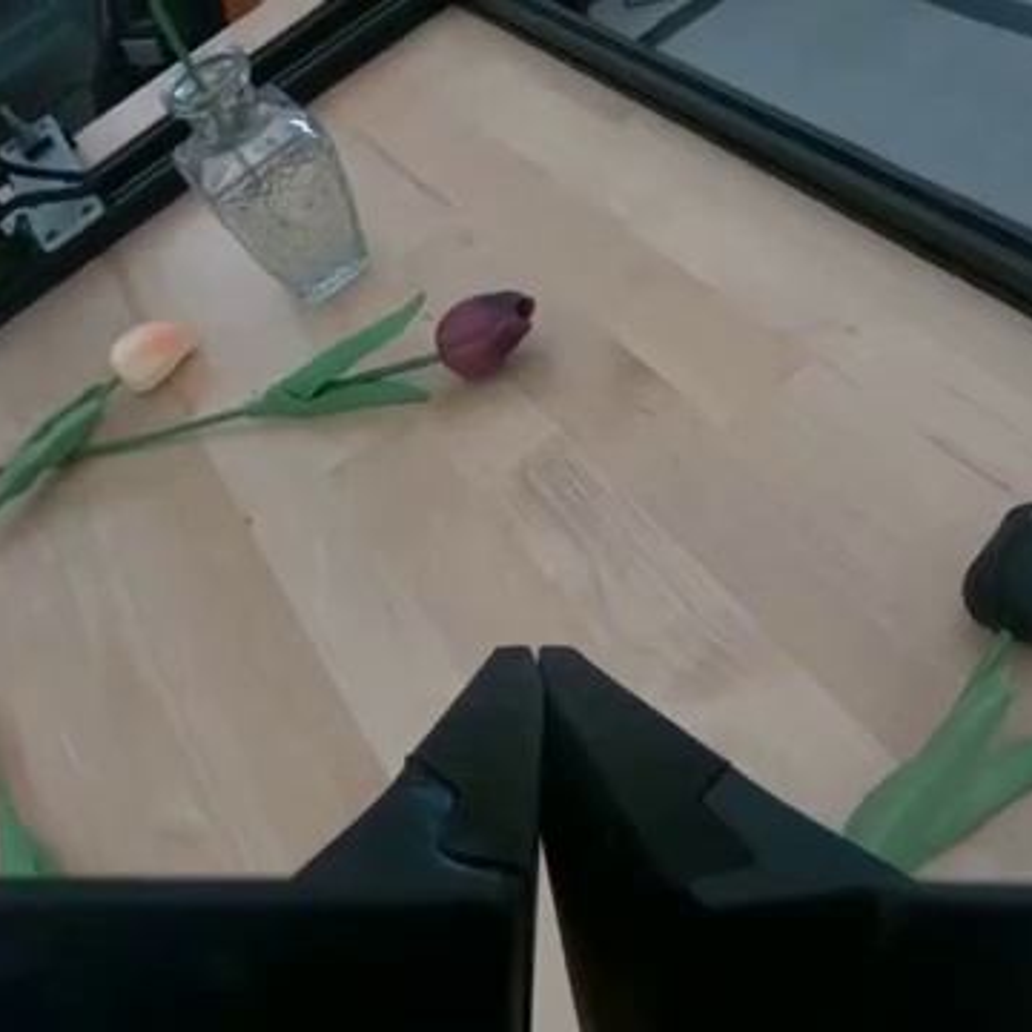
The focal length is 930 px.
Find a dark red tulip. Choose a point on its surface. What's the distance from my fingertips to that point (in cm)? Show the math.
Where the fingertips would meet: pixel (544, 680), depth ≈ 10.9 cm
Dark red tulip: pixel (485, 325), depth ≈ 41.6 cm
Forward = object depth - fingertip depth = 41.6 - 10.9 = 30.7 cm
Right of the fingertips ≈ 0.4 cm
Down from the fingertips ≈ -10.7 cm
Distance = √(forward² + right² + down²) = √(30.7² + 0.4² + (-10.7)²) = 32.5 cm
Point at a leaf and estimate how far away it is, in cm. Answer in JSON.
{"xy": [351, 348], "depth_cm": 44.5}
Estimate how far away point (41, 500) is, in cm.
51.3
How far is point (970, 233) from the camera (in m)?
0.361
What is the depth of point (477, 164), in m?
0.532
